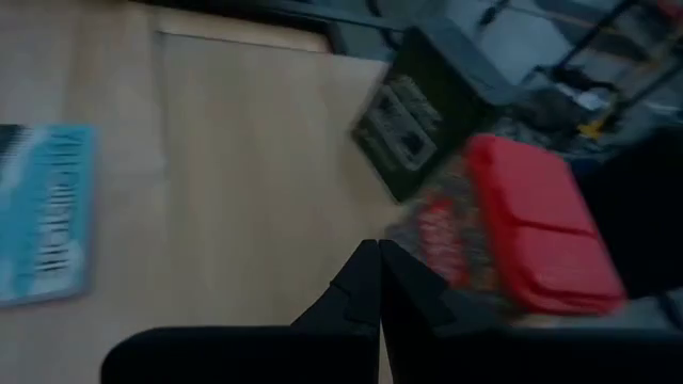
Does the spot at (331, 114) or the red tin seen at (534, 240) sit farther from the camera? It would be the spot at (331, 114).
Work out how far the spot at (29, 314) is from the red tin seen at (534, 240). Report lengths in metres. The distance is about 0.307 m.
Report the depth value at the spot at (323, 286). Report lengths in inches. Depth: 6.5 in.
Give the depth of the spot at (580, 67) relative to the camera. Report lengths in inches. It's about 101.5 in away.
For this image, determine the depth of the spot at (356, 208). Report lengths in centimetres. 19.4 cm, roughly.
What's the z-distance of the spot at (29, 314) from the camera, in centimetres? The camera is 23.3 cm from the spot at (29, 314).
